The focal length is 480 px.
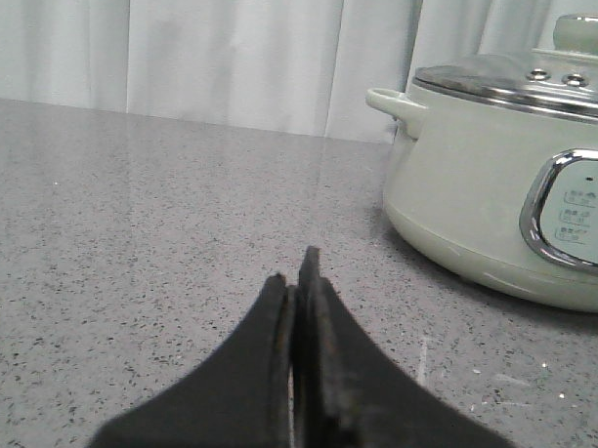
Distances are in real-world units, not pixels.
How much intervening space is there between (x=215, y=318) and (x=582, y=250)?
21.9cm

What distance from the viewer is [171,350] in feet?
0.822

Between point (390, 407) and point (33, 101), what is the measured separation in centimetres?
83.6

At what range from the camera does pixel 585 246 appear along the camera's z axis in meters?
0.284

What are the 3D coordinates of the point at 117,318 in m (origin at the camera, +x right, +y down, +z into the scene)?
(-0.100, 0.052, 0.270)

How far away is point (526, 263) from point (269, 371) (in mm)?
271

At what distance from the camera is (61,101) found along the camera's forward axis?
751 mm

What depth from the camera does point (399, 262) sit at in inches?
14.84

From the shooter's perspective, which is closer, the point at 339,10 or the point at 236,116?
the point at 339,10

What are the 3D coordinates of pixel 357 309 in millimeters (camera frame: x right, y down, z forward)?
(37, 54, 306)

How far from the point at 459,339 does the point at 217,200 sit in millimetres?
257

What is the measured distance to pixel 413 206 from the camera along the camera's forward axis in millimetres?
356

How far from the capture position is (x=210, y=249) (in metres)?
0.361

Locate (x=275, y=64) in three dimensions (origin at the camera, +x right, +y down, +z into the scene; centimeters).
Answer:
(-3.7, -24.7, 73.4)

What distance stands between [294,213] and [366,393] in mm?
381

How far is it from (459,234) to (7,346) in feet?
0.889

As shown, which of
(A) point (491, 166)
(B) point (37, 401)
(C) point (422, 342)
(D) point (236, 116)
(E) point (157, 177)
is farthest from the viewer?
(D) point (236, 116)

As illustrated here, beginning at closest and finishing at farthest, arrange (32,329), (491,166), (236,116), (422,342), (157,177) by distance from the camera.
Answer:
(32,329) → (422,342) → (491,166) → (157,177) → (236,116)

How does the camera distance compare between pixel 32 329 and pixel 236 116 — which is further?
pixel 236 116

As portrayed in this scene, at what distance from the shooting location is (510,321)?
316 millimetres

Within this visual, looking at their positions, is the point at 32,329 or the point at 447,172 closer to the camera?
the point at 32,329

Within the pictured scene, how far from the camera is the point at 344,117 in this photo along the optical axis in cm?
76.4

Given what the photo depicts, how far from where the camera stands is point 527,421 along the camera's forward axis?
23.4 cm
